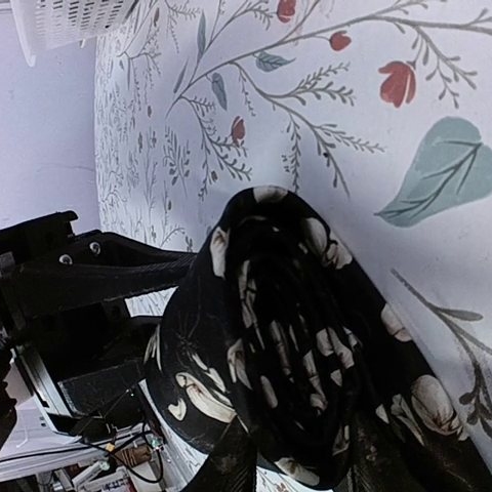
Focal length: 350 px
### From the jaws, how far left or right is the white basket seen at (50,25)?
Maybe 20.9 centimetres left.

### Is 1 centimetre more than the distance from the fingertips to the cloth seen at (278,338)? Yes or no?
No.

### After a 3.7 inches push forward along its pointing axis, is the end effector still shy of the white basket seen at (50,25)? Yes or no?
Yes.

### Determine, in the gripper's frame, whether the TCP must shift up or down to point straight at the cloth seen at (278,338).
Move up.

